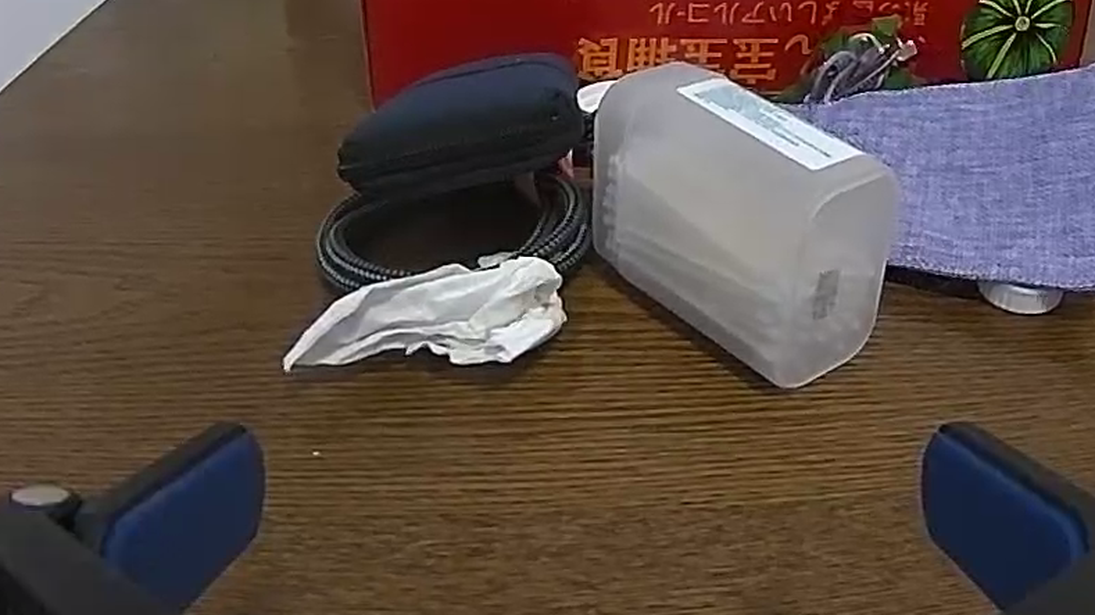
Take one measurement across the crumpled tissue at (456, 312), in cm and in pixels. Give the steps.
Physical size ≈ 6.9 cm
Opposite edges: (314, 321), (562, 307)
Size in pixels = √((562 − 314)² + (321 − 307)²) = 248 px
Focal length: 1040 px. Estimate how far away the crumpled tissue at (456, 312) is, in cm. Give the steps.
Depth = focal length × physical size ÷ size in pixels = 1040 × 6.9 ÷ 248 = 28.9 cm
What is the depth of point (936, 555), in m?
0.22
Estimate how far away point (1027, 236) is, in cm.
31.2
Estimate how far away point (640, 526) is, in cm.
23.2
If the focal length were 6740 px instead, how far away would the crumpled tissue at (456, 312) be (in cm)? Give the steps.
Depth = focal length × physical size ÷ size in pixels = 6740 × 6.9 ÷ 248 = 187.5 cm
